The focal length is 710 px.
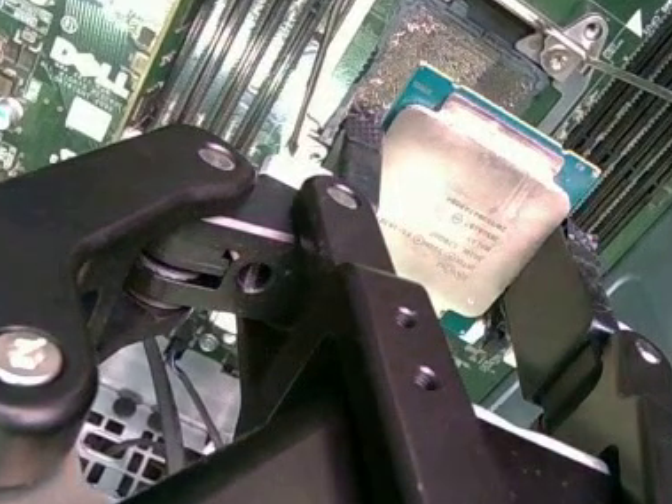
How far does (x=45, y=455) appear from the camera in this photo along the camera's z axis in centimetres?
6.3

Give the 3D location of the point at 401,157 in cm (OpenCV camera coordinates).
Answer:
(1.3, -1.9, 14.1)

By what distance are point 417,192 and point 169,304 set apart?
0.061 m

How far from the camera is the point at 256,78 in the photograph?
22.9 centimetres

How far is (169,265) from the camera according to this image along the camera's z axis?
10.3cm

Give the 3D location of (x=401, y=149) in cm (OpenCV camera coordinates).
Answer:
(1.3, -2.0, 14.1)

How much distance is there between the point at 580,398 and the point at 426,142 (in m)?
0.057

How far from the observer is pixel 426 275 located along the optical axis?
0.156 meters

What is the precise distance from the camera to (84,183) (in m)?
0.088

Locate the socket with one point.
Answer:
[442, 57]

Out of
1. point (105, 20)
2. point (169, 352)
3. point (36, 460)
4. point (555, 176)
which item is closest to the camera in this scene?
point (36, 460)

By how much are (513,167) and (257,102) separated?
0.114m

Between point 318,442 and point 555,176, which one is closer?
point 318,442

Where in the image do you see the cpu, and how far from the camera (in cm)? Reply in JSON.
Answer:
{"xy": [463, 201], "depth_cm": 14.5}

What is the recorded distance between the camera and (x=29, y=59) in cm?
23.8

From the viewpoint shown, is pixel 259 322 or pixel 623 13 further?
pixel 623 13

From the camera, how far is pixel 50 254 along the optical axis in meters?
0.076

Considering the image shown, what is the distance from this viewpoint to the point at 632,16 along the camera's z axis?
20.5 centimetres

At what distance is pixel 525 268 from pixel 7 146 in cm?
19.1
